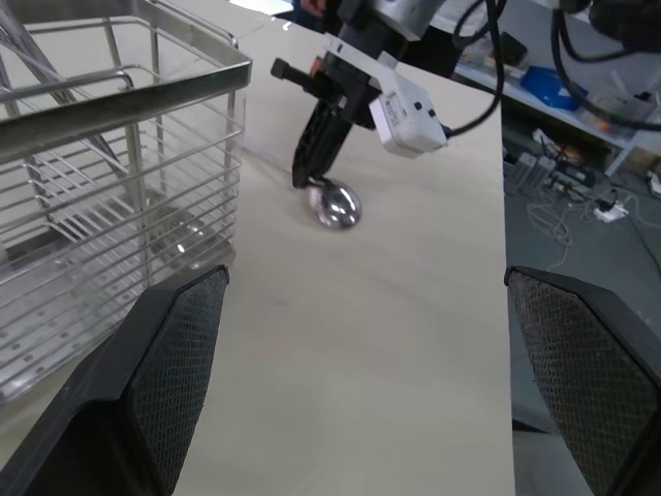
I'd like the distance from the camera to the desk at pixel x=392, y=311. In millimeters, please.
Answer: about 281 millimeters
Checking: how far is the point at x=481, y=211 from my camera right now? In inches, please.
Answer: about 15.9 inches
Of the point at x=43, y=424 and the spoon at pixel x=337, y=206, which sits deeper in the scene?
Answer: the spoon at pixel x=337, y=206
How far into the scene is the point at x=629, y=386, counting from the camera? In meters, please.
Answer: about 0.061 meters
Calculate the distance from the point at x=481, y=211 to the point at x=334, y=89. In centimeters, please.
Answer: about 19.7 centimeters
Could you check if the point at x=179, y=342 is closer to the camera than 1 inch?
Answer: nope
